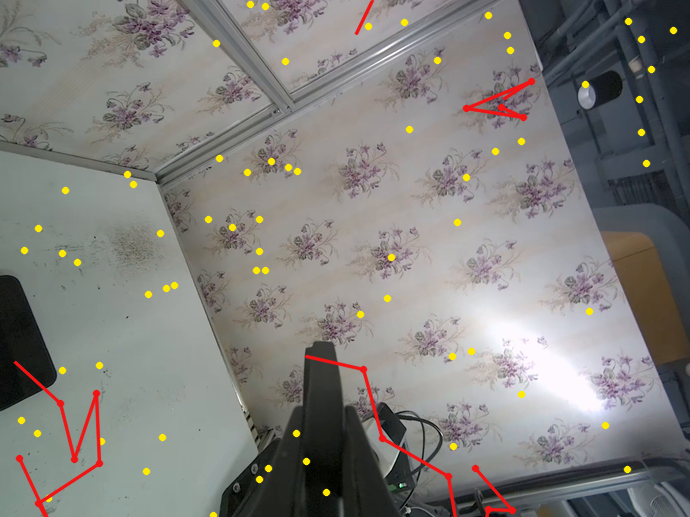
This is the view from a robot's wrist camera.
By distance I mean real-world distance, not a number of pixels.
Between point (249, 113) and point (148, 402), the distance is 0.623 metres.
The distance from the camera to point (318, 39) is 0.576 metres.
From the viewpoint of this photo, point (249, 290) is 0.803 metres away.
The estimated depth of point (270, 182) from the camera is 0.762 metres.
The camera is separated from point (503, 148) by 0.703 metres.
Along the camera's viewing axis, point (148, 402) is 0.500 metres out.
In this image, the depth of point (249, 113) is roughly 0.699 metres.
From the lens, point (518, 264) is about 0.728 metres away.
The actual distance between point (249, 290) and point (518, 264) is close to 0.690 metres.
